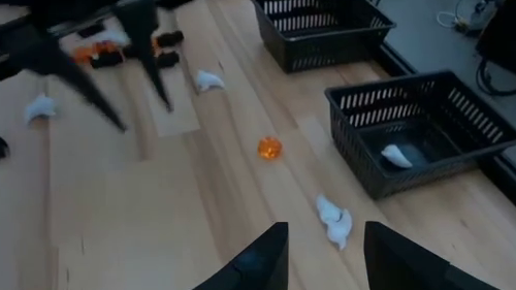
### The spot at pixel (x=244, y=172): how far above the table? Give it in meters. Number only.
0.000

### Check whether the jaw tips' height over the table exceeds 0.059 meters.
Yes.

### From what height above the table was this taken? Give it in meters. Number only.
0.239

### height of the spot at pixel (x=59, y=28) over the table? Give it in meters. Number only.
0.107

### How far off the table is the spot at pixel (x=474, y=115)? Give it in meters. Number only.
0.037

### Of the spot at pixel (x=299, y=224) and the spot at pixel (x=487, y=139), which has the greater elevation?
spot at pixel (x=487, y=139)

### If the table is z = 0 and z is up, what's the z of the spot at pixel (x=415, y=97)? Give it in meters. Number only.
0.026

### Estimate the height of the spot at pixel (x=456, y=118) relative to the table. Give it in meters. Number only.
0.024

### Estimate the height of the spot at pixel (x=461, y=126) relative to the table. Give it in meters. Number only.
0.022

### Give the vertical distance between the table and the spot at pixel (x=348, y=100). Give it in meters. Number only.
0.039

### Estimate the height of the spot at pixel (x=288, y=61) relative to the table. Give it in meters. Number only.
0.020

